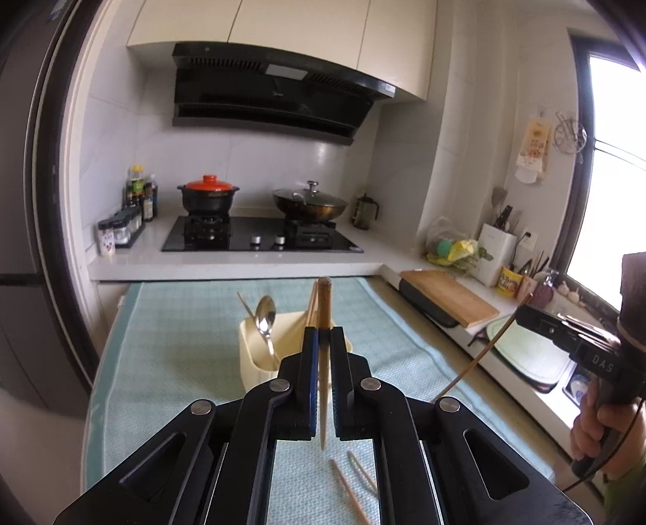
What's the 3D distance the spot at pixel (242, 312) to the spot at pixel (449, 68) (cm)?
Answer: 126.6
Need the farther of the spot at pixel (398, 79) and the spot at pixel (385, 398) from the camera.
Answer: spot at pixel (398, 79)
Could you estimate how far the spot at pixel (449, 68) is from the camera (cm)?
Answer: 77.9
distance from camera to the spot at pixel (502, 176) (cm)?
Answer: 91.7
